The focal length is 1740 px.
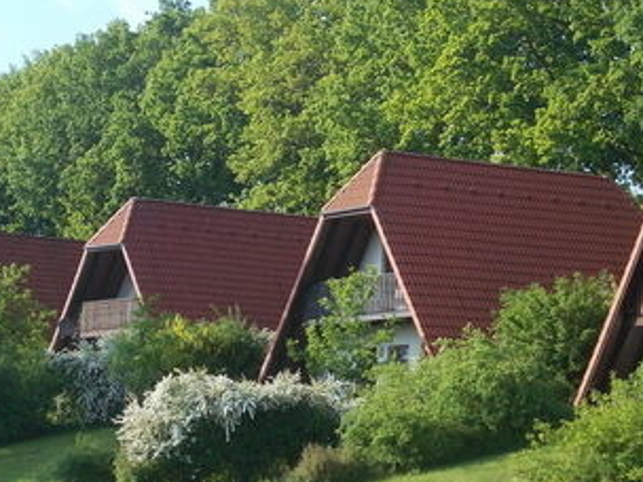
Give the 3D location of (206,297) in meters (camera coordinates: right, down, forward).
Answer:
(-3.23, 1.57, 49.15)

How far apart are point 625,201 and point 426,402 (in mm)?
13588

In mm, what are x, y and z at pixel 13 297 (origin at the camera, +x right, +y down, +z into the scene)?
(-9579, 1753, 54925)

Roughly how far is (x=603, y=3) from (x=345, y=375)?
16335 mm

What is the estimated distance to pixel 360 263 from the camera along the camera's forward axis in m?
42.9

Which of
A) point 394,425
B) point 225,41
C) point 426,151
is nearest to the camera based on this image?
point 394,425

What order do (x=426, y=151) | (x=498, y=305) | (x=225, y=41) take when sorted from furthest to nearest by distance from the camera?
1. (x=225, y=41)
2. (x=426, y=151)
3. (x=498, y=305)

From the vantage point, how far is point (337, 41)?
59.7m

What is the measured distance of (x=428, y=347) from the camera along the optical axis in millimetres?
36270

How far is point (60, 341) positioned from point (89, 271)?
2.30 m

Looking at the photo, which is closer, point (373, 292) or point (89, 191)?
point (373, 292)

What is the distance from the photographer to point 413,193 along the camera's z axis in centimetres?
4038

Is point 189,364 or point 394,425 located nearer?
point 394,425

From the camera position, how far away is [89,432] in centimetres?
4440

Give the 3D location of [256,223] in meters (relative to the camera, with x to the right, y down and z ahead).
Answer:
(-1.96, -0.54, 53.23)

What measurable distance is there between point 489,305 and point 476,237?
7.21 feet

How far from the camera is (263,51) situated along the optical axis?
66.7 meters

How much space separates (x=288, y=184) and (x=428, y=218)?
21659 mm

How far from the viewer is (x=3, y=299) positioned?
54.3 meters

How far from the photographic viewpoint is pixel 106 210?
76256 millimetres

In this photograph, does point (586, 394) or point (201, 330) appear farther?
point (201, 330)

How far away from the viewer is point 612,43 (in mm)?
47521

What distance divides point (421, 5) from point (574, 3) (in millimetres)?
9141
